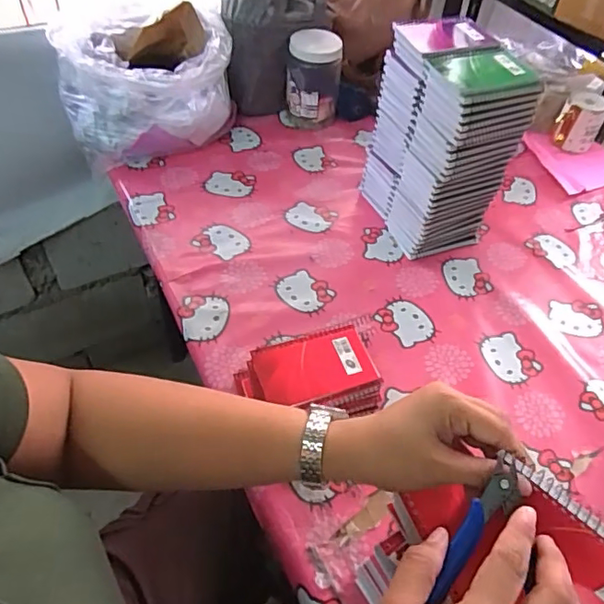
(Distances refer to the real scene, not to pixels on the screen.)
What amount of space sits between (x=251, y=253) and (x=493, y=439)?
56.6cm

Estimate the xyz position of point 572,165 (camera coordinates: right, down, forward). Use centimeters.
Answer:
(53.4, -26.8, 103.7)

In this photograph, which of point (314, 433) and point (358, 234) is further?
point (358, 234)

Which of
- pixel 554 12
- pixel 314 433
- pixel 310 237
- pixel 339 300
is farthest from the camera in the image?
pixel 554 12

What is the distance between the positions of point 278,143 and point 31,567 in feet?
2.862

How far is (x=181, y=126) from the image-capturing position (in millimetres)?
947

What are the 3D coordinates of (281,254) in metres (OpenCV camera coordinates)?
(-0.030, -0.074, 0.850)

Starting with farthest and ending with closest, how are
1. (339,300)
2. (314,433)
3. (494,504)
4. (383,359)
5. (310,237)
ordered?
1. (310,237)
2. (339,300)
3. (383,359)
4. (314,433)
5. (494,504)

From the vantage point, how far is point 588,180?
1.011 m

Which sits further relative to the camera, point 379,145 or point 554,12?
point 554,12

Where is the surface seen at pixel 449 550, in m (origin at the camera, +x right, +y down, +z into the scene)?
(0.089, 0.148, 0.314)

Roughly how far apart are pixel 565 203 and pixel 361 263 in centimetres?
42.7

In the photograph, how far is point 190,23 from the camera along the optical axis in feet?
3.156

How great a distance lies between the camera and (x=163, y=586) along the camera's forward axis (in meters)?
0.556

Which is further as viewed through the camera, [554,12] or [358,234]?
[554,12]

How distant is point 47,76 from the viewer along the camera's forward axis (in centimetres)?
94.9

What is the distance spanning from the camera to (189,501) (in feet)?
2.074

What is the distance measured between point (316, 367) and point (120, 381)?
263 mm

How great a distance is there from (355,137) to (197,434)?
812 millimetres

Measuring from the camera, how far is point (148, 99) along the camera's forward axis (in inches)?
36.43

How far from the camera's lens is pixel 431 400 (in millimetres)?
351

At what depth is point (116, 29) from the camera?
0.963 metres

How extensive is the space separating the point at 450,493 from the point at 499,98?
0.494m
